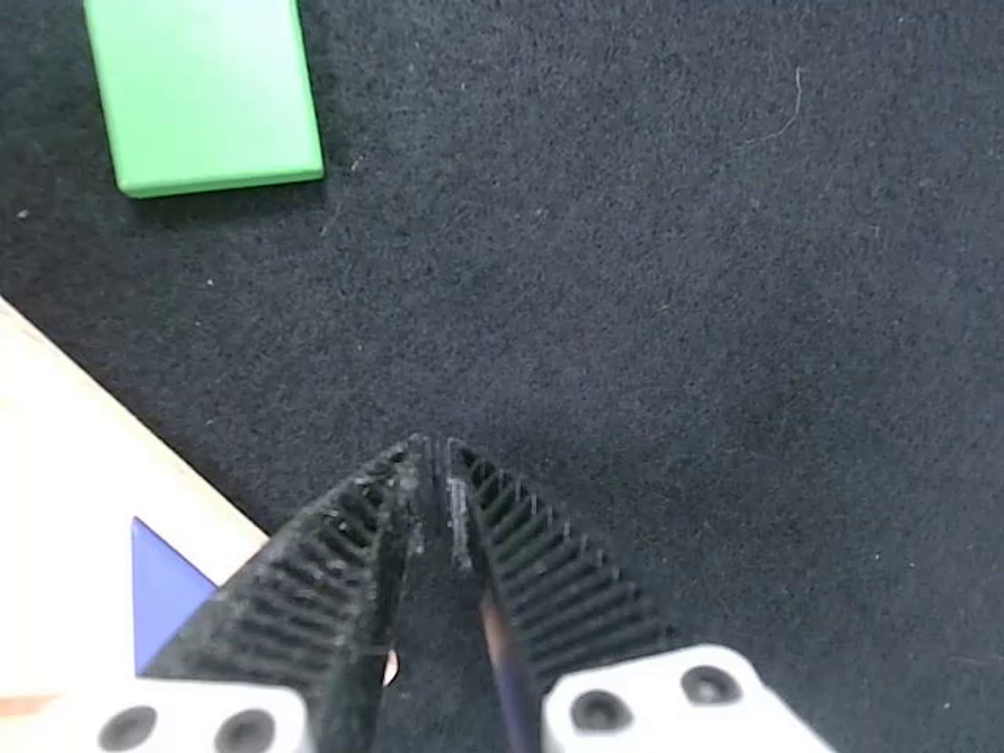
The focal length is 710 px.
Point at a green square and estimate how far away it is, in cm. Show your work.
Pixel: (206, 94)
Endpoints: (101, 101), (310, 79)
Apparent span = √((310 - 101)² + (101 - 79)²) = 210 px
Actual span ≈ 3.6 cm
Depth = focal length × actual span / apparent span = 710 × 3.6 / 210 = 12.2 cm
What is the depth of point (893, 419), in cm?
17.7
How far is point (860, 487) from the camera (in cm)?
17.5
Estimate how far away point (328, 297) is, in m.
0.144
